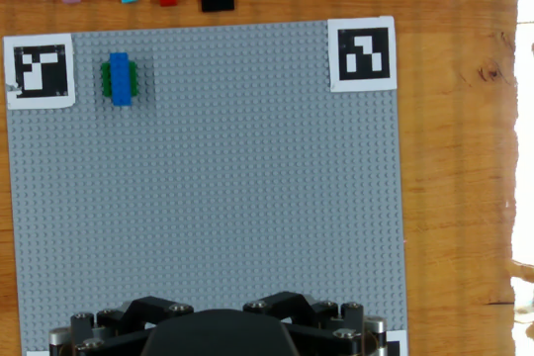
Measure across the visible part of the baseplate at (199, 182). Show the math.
Actual size ≈ 38.2 cm
Endpoints: (11, 194), (398, 171)
Size in pixels = √((398 − 11)² + (194 − 171)²) = 388 px
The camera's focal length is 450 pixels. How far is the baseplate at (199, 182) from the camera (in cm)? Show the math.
Depth = focal length × actual size ÷ size in pixels = 450 × 38.2 ÷ 388 = 44.3 cm
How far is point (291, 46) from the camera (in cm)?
44.1
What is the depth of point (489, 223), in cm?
44.6
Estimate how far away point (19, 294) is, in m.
0.443
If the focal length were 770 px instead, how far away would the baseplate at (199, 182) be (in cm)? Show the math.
Depth = focal length × actual size ÷ size in pixels = 770 × 38.2 ÷ 388 = 75.8 cm
